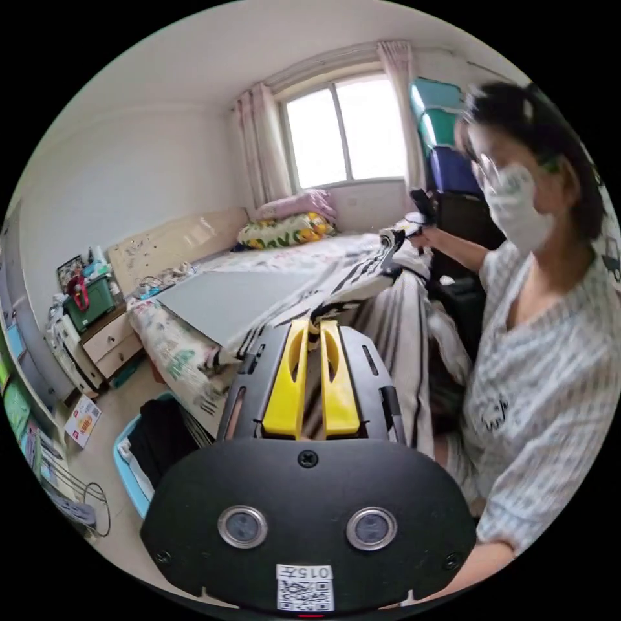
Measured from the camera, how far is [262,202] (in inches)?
115.59

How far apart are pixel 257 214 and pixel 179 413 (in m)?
2.921

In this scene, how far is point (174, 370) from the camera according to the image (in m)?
0.544

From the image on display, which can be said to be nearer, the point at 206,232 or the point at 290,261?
the point at 290,261

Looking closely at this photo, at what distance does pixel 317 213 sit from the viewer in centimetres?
223.7

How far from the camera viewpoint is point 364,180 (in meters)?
2.200

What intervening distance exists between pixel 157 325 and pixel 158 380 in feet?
2.144

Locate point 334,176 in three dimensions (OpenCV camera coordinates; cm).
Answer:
(37.1, -233.6, 251.8)

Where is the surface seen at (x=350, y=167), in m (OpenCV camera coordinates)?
(0.608, -2.355, 2.285)

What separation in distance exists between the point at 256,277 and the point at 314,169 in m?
2.729

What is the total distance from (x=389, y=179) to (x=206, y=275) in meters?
2.691

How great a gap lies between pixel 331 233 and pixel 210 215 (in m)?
2.254

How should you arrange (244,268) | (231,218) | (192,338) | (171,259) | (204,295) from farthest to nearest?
(231,218), (171,259), (244,268), (204,295), (192,338)

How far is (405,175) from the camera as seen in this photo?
1.721 metres

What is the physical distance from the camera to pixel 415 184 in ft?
5.508

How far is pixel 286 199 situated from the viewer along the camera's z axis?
2331 millimetres

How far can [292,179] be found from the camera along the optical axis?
2.773m

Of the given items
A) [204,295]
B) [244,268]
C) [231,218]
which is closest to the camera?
[204,295]

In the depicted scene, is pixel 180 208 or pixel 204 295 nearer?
pixel 204 295

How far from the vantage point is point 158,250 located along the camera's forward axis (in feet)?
6.716

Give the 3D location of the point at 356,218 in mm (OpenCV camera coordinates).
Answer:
(679, -1495, 2525)

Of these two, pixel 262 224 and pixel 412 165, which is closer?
pixel 412 165

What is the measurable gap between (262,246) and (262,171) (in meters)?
1.631
